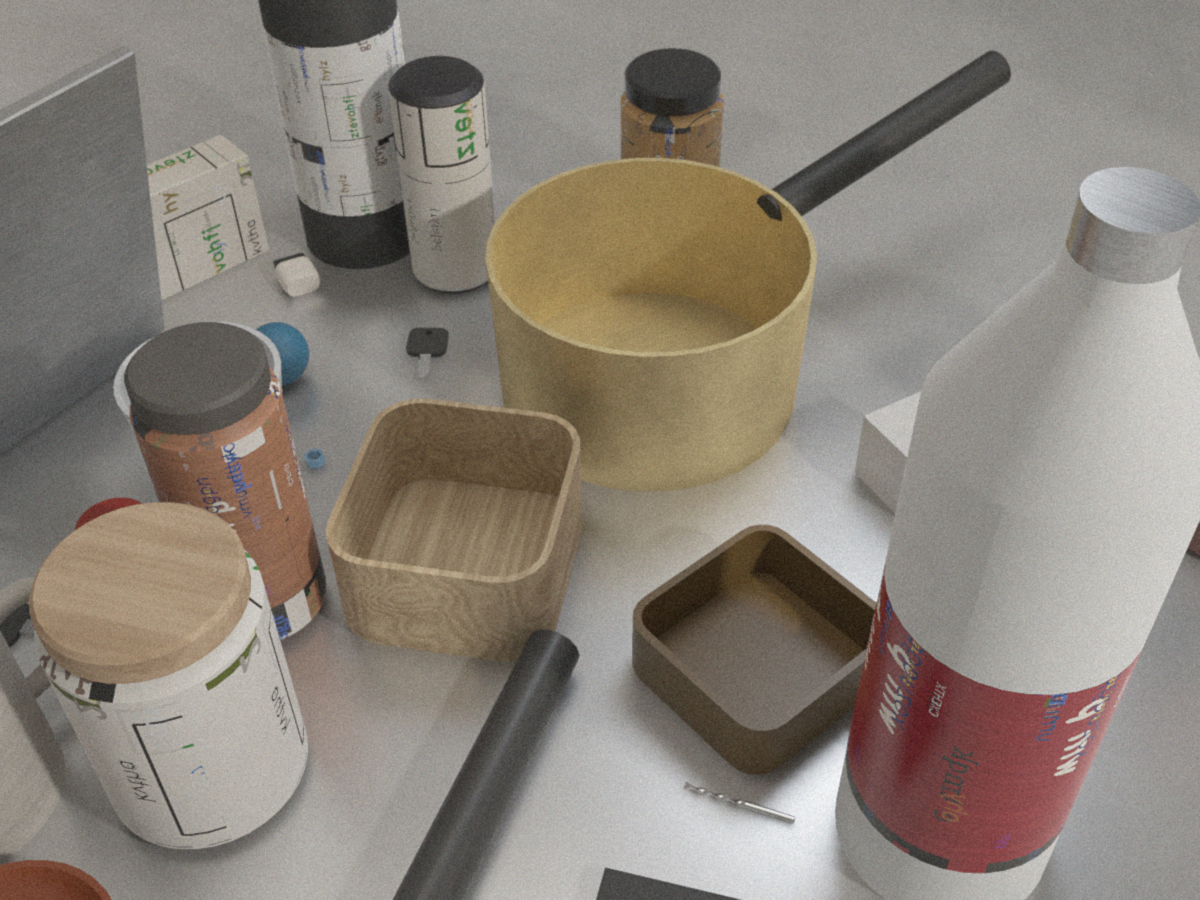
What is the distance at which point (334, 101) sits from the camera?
76.2 cm

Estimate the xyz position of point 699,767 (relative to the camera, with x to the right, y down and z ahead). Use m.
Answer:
(0.043, 0.138, 0.589)

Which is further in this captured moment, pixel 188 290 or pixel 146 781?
pixel 188 290

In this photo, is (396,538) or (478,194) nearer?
(396,538)

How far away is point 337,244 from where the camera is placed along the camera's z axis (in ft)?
2.734

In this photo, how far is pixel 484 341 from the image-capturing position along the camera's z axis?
794 millimetres

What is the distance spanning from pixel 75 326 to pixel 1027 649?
0.528 m

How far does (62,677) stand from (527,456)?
0.863 feet

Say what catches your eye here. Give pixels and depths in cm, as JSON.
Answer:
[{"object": "key", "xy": [427, 346], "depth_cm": 78.6}, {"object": "jar", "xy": [171, 672], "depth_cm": 48.4}]

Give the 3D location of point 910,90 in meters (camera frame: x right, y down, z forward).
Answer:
(0.227, -0.263, 0.990)

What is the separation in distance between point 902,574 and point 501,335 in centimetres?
31.2

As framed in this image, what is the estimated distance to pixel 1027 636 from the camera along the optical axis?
409mm

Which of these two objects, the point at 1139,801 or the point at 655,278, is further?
the point at 655,278

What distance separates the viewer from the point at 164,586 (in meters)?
0.496

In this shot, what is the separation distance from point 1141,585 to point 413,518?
0.388 m

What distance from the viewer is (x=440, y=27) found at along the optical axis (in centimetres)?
106.6

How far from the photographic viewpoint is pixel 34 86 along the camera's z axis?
1009 millimetres

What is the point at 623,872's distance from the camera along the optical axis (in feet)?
1.790
